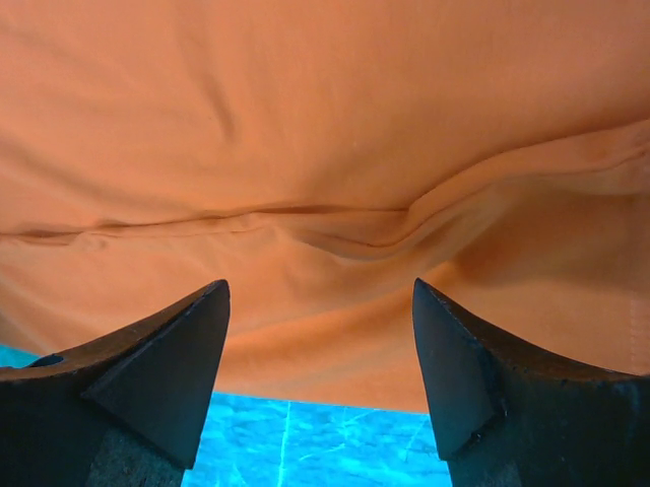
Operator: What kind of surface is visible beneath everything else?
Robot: It is a bright blue surface with lighter streaks and lines.
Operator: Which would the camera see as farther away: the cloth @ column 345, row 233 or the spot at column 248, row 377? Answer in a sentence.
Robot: Checking the cloth @ column 345, row 233 against the spot at column 248, row 377, the farther from the camera turns out to be the spot at column 248, row 377.
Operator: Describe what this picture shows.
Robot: A close view of wrinkled orange fabric with a seam or fold across it, lying on a blue surface, with two dark gripper fingers in front.
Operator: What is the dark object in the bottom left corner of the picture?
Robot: A gripper finger
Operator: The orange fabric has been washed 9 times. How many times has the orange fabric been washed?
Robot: The orange fabric has been washed 9 times.
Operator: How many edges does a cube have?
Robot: Twelve edges
